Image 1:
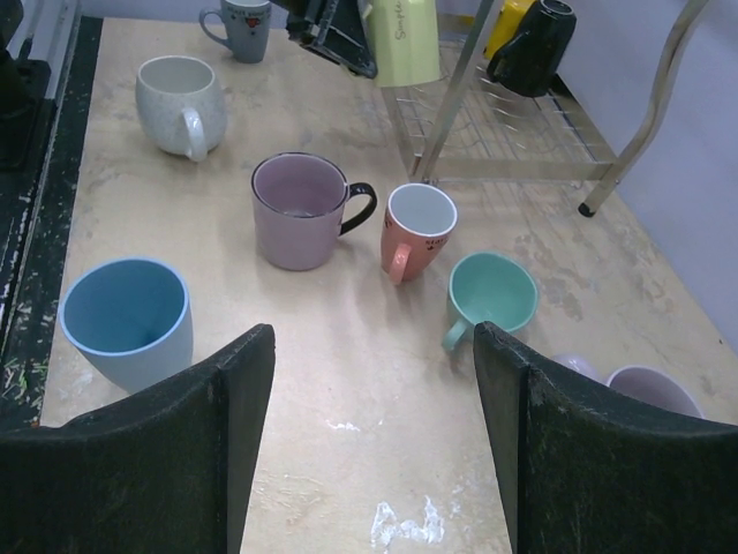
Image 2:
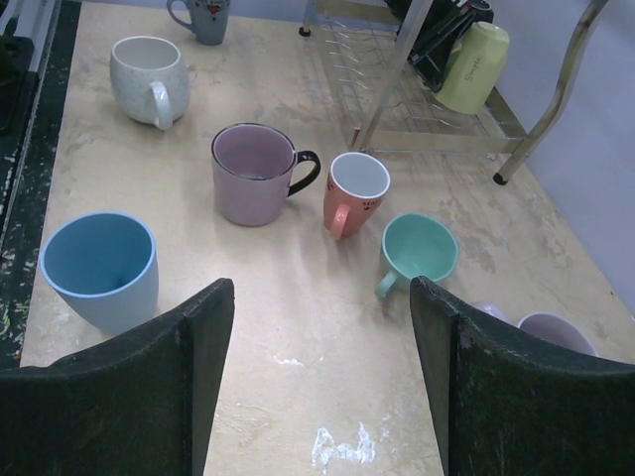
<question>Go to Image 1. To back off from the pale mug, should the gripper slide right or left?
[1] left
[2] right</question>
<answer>2</answer>
